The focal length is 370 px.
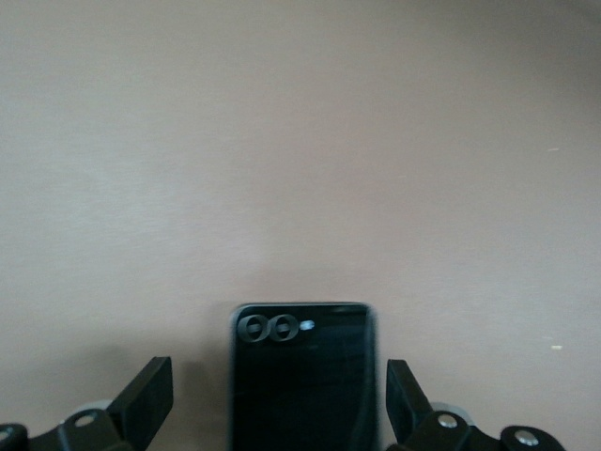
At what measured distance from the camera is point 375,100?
21.7 cm

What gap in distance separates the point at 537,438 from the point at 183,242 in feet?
0.504

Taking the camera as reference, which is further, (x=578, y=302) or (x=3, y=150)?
(x=578, y=302)

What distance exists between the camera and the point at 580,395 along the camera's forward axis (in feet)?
0.732

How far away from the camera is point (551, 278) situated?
231 millimetres

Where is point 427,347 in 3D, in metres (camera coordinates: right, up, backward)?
(0.069, -0.066, -0.202)

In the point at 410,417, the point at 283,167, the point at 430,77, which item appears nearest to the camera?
the point at 410,417

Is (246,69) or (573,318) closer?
(246,69)

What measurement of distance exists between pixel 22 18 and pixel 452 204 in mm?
246

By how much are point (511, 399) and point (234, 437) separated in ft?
0.529

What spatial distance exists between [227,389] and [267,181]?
0.343 feet

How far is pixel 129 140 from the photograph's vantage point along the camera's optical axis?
7.04 inches

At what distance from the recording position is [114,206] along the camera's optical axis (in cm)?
17.2

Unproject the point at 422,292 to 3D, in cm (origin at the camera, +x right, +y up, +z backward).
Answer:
(6.7, -3.6, -20.6)

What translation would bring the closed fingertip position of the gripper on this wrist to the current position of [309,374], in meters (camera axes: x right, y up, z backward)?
(0.013, -0.003, 0.000)

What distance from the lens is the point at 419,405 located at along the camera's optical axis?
11.4 centimetres

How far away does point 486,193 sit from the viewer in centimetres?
22.8

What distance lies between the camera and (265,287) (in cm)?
18.5

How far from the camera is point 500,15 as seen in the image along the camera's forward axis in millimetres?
253

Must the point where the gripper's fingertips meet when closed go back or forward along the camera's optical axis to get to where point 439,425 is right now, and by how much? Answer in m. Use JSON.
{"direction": "back", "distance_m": 0.062}

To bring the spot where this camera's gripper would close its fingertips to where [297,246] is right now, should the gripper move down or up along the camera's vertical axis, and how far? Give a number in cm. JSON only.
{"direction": "up", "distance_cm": 5.3}

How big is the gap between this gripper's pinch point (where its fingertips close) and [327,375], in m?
0.022

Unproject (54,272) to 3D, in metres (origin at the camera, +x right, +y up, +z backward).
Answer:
(-0.112, -0.019, -0.162)

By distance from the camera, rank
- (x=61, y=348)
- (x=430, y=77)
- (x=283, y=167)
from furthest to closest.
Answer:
(x=430, y=77) > (x=283, y=167) > (x=61, y=348)

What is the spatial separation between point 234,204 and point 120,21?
112mm

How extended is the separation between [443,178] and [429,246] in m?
0.044

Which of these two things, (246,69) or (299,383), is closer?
(299,383)
